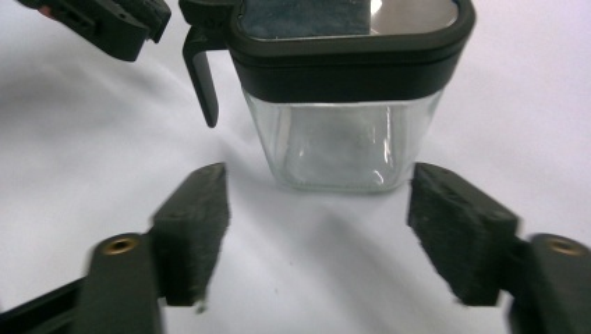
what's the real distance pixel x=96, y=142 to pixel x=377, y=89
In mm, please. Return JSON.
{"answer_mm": 181}

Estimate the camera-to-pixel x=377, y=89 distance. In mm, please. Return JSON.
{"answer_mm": 91}

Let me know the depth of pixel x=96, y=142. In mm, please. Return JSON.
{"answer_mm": 191}

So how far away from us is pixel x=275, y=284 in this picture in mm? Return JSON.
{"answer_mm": 133}

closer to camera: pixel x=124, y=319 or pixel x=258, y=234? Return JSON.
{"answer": "pixel x=124, y=319"}

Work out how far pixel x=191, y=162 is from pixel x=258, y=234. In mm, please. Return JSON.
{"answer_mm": 62}

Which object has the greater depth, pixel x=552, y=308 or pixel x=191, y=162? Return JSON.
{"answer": "pixel x=191, y=162"}

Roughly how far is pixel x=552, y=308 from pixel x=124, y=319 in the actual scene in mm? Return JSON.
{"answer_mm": 71}

